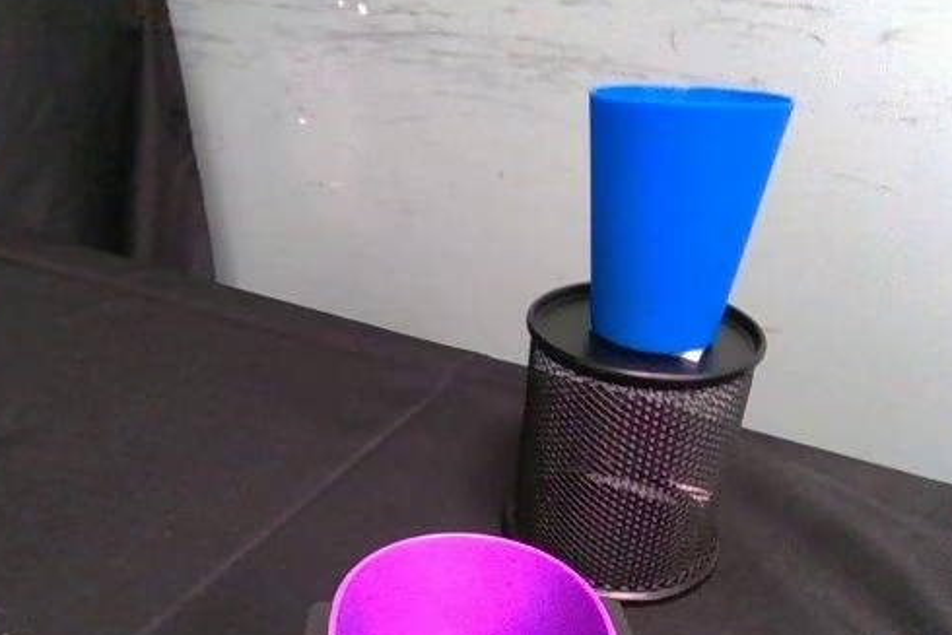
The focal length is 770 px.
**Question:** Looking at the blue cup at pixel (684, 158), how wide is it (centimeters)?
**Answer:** 5.0 cm wide.

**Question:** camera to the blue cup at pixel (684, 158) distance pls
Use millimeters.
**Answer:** 224 mm.

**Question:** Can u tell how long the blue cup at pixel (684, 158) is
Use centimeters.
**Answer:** Approximately 9.1 cm.

